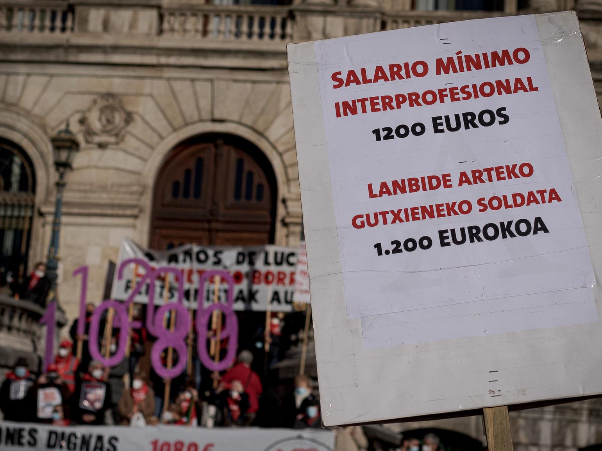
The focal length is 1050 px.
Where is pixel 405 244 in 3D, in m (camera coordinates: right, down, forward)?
(0.41, 0.07, 4.13)

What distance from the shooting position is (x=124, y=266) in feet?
63.1

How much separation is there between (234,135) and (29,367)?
7902 mm

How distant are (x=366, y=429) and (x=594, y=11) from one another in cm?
1358

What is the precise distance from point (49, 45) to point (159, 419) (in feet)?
36.8

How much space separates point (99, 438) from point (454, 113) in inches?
370

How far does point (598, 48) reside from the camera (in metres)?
23.4

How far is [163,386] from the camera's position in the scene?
57.8ft

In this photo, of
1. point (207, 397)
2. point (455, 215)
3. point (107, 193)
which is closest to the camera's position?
point (455, 215)

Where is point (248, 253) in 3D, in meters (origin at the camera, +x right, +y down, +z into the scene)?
(-0.97, 0.51, 19.39)

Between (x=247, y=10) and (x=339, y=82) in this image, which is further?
(x=247, y=10)

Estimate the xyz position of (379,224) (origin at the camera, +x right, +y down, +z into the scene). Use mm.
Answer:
(312, -4, 4164)

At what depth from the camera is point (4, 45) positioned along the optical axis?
932 inches

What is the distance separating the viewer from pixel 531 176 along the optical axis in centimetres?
420

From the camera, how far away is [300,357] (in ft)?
54.8

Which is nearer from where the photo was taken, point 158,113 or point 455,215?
point 455,215

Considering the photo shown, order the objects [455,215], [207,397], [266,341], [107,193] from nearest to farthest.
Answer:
[455,215], [207,397], [266,341], [107,193]

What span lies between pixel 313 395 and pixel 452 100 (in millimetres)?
10644

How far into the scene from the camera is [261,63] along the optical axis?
23.5m

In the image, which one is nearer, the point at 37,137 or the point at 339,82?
the point at 339,82

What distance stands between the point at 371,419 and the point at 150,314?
48.6 ft

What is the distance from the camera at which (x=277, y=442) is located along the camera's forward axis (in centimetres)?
1225

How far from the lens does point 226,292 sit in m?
19.1
